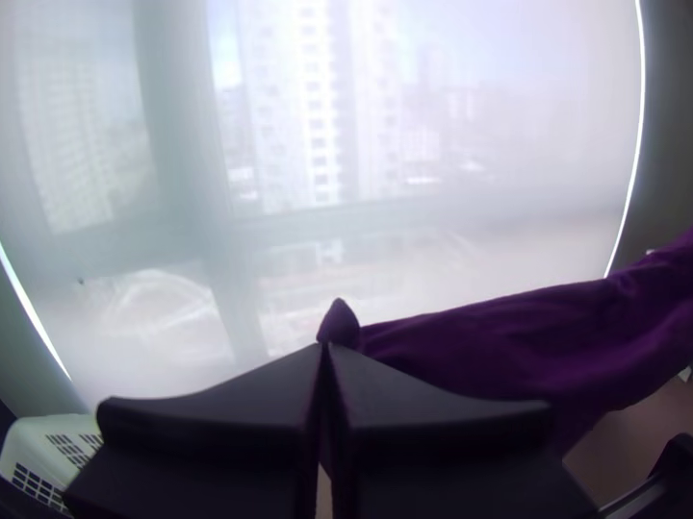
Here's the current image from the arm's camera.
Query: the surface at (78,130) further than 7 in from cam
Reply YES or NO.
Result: YES
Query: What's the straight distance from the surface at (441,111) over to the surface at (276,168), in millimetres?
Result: 349 mm
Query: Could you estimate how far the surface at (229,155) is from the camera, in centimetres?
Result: 55.1 cm
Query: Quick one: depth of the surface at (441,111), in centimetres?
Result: 60.9 cm
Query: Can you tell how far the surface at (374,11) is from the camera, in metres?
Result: 0.484 m
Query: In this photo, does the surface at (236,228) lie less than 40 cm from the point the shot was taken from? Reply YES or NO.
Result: NO
